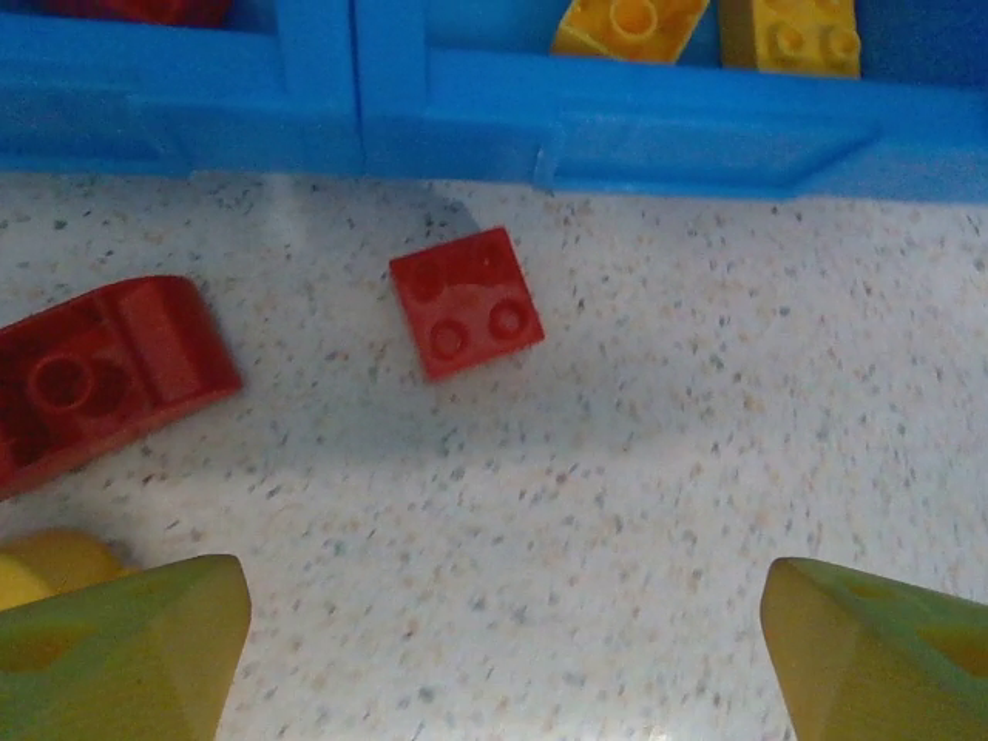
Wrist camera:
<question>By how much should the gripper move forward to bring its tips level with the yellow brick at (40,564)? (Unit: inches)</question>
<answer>1.0</answer>
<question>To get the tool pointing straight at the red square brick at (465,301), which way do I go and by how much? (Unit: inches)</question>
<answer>left: 0.4, up: 0.8</answer>
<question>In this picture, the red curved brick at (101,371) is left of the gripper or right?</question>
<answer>left</answer>
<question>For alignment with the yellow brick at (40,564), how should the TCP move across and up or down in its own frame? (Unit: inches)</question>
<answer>left: 3.9, down: 0.8</answer>
